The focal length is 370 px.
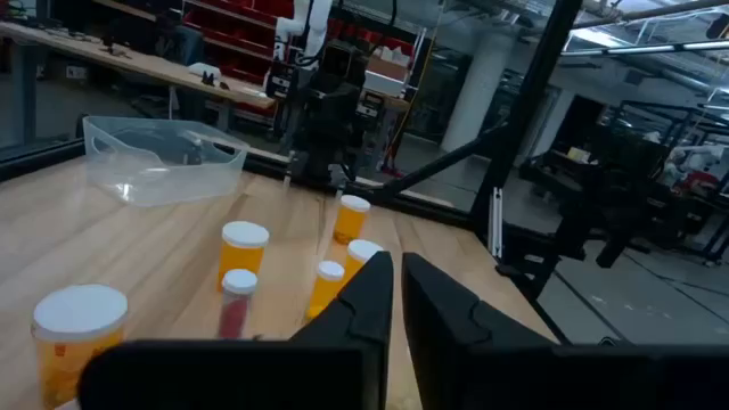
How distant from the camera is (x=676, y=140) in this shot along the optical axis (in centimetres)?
405.9

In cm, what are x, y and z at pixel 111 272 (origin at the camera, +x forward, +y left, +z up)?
(35.4, 24.8, -6.2)

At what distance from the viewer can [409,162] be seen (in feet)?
14.138

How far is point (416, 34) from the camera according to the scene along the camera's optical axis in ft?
12.071

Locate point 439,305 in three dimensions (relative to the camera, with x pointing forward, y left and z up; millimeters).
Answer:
(72, -14, -19)

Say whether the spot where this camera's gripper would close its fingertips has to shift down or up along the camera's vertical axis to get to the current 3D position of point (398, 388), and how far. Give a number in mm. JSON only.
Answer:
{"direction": "down", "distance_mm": 143}

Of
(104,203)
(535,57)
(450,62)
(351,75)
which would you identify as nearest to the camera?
(104,203)

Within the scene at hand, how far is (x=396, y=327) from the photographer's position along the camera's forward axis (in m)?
0.412

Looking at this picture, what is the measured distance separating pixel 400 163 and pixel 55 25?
313.2cm

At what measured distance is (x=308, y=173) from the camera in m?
0.752

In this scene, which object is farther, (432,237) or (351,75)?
(432,237)

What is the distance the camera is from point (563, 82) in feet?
15.352

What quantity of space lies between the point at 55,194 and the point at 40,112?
358.8 centimetres

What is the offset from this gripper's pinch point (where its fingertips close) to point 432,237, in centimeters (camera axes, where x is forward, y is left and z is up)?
(59.9, -11.5, -3.7)

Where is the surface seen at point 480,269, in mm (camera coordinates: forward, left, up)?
(631, -193, -105)

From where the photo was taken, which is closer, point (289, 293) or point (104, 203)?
point (289, 293)

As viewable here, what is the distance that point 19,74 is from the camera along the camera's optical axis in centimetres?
227.6

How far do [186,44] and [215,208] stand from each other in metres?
3.127

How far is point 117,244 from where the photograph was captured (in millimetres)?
398

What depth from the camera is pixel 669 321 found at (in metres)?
2.666

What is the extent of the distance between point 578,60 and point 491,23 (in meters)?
1.178

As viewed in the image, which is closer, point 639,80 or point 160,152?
point 160,152

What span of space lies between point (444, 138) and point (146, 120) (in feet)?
15.539

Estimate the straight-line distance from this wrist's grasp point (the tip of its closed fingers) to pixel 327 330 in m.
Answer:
0.050

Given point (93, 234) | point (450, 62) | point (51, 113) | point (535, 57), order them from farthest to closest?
point (450, 62)
point (51, 113)
point (535, 57)
point (93, 234)

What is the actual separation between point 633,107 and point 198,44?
15.994ft

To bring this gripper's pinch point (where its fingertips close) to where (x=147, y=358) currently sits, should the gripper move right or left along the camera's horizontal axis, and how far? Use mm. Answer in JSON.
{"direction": "left", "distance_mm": 31}
